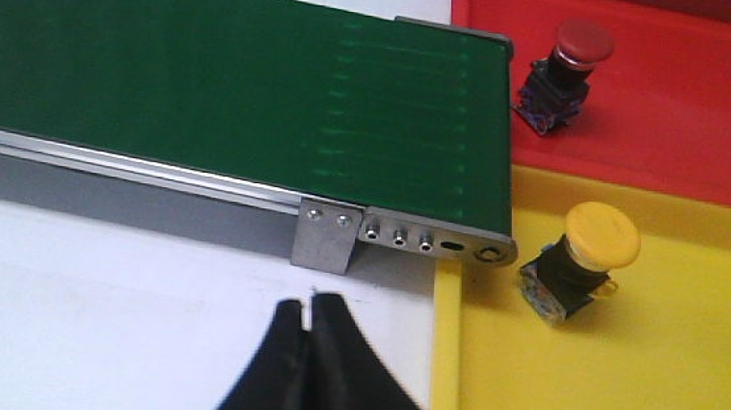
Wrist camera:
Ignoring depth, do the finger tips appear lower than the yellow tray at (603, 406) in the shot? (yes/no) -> No.
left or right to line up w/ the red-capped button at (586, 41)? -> I'm going with right.
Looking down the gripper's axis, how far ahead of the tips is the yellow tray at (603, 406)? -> 189 mm along the approach axis.
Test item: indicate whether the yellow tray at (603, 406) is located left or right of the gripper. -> From what I can see, right.
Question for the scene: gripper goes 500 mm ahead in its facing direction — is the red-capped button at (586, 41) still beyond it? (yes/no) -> no
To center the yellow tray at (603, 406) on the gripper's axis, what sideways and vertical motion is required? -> Go 157 mm to the right and 172 mm down.
